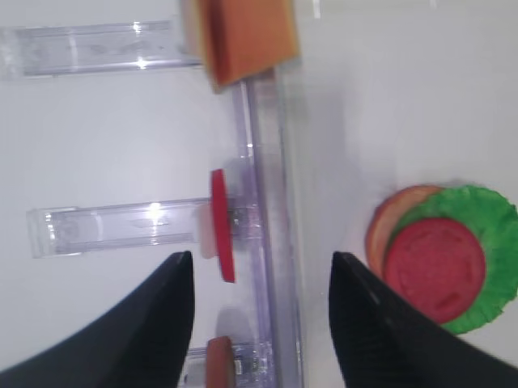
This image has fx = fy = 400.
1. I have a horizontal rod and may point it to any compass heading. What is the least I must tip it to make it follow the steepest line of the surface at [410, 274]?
9 deg.
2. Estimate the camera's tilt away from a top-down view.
9 deg.
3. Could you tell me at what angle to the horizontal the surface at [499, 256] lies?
12 deg.
